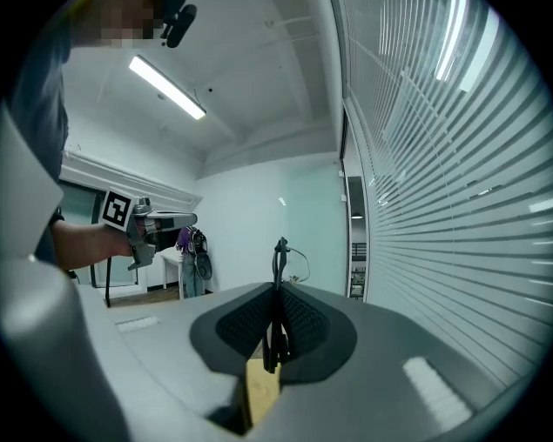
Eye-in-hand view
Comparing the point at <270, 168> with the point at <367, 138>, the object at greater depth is the point at <270, 168>.
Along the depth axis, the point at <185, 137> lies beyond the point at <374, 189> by 6 ft.
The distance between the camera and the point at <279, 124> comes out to 7 ft.
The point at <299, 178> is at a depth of 6 ft.
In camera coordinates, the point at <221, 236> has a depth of 7 ft.
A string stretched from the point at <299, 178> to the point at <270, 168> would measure 2 ft.
